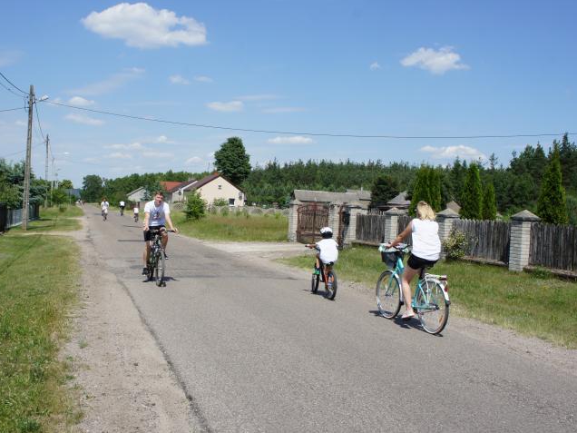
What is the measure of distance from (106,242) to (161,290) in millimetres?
13824

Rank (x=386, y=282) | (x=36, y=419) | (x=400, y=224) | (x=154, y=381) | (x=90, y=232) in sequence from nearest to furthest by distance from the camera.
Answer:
(x=36, y=419) < (x=154, y=381) < (x=386, y=282) < (x=400, y=224) < (x=90, y=232)

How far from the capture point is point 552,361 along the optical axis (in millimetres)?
7054

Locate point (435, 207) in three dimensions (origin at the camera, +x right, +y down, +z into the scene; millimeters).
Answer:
(7170, -440, 28831)

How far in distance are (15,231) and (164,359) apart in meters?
28.1

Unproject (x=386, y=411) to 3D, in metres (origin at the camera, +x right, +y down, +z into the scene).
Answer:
(0.81, 1.61, 4.84)

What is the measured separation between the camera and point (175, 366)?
606 centimetres

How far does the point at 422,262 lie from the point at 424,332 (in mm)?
980

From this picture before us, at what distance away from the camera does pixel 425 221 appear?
328 inches

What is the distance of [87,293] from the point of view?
10.7 metres

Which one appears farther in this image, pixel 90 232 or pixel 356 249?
pixel 90 232

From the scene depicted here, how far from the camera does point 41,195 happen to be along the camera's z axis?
44.6 m

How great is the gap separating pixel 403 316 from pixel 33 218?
44808 mm

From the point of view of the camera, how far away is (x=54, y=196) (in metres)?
76.2

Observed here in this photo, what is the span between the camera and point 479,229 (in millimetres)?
17825

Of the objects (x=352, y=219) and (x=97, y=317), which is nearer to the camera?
(x=97, y=317)

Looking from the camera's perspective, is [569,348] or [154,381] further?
[569,348]

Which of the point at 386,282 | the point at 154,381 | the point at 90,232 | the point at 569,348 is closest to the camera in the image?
the point at 154,381

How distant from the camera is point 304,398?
16.7 ft

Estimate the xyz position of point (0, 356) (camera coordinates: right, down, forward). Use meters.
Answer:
(-3.00, 1.46, 5.95)

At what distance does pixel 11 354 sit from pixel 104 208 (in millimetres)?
46441

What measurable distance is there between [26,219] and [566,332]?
1215 inches

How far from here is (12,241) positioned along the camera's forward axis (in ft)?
81.3
